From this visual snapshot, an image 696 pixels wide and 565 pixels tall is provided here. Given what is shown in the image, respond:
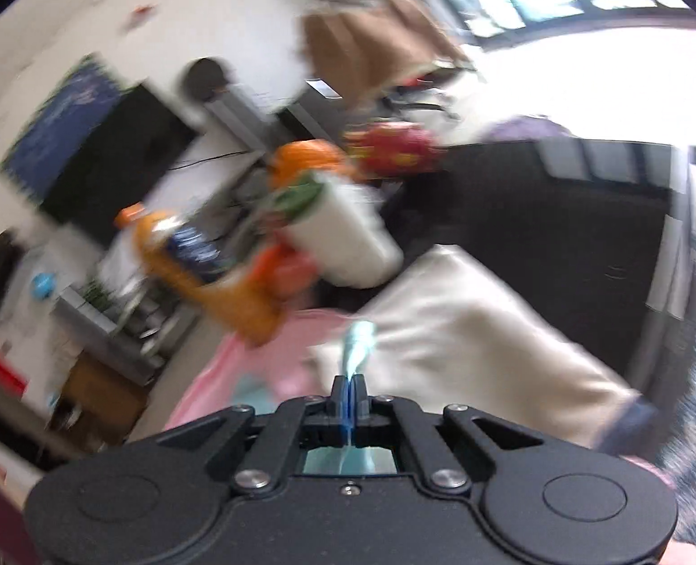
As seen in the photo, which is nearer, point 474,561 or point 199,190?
point 474,561

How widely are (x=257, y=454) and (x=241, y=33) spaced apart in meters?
2.671

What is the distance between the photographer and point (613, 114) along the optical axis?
0.242m

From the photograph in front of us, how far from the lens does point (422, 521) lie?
0.142ft

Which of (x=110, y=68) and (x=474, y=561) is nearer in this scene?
(x=474, y=561)

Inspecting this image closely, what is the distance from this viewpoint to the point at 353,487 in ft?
0.176

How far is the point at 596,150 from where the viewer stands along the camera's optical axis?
9.53 inches

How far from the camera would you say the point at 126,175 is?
1752mm

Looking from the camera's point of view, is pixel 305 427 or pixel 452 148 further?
pixel 452 148

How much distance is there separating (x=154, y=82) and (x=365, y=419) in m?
2.524

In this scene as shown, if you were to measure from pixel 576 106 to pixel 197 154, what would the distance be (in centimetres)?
228.8

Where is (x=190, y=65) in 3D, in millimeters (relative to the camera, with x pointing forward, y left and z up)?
(1779, 1078, 1518)

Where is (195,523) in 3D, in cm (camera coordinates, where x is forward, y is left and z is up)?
(3.9, 2.5, -3.8)

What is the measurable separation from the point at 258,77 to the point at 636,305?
8.188 feet

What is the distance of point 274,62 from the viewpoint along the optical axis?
202.2 centimetres

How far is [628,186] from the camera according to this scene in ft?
0.658

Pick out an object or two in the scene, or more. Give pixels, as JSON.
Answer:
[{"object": "beige cloth", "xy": [458, 316]}, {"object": "turquoise garment", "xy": [356, 347]}]

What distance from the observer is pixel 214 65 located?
184.9 centimetres
